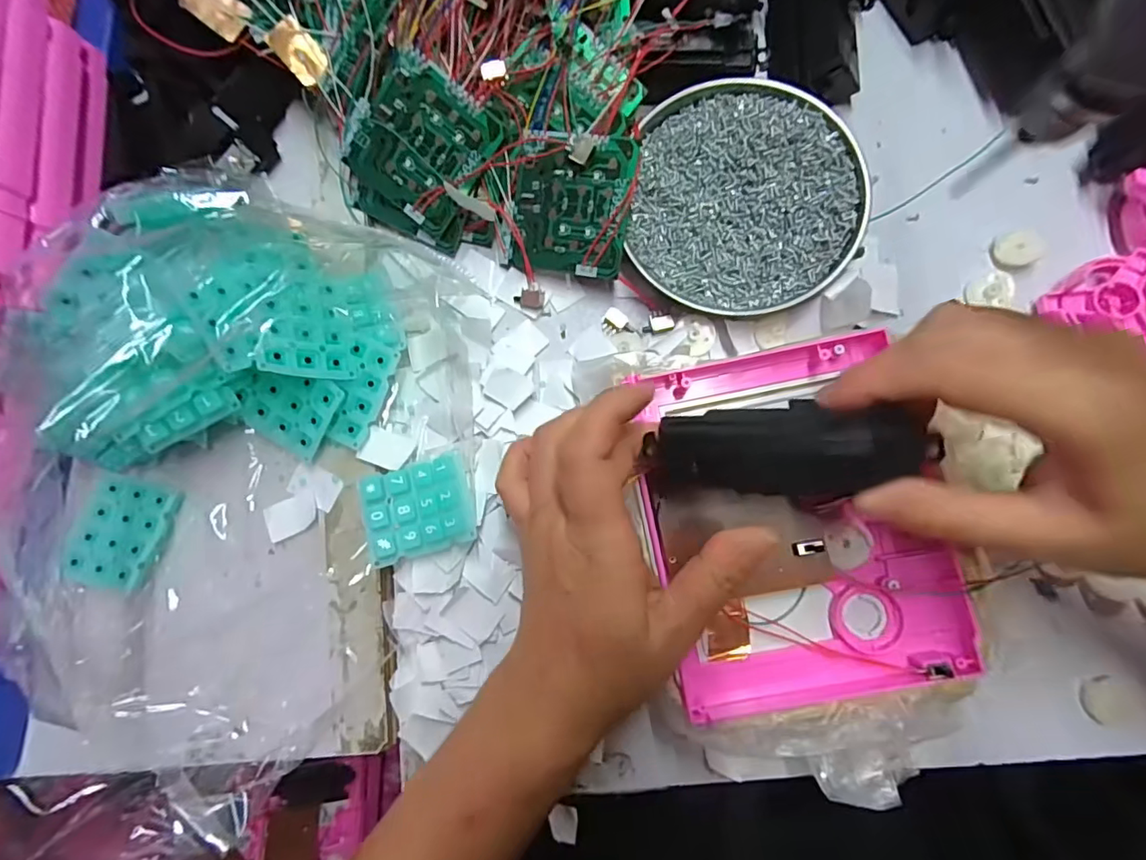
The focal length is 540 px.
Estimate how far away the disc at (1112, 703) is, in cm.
26.8
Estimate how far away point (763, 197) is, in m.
0.296
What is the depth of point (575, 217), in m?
0.298
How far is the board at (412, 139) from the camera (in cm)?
30.5
